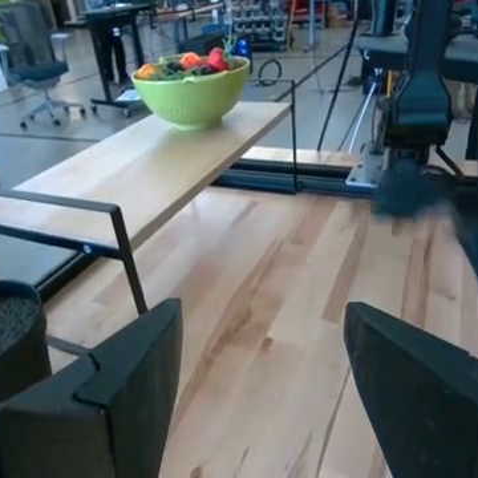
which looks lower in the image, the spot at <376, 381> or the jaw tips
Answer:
the spot at <376, 381>
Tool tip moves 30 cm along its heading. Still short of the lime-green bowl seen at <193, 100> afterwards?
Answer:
yes
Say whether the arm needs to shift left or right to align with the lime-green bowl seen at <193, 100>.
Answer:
left
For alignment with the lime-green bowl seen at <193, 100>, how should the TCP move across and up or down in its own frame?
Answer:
left: 4.9 cm, up: 4.1 cm
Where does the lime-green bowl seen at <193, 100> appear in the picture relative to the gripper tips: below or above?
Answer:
above
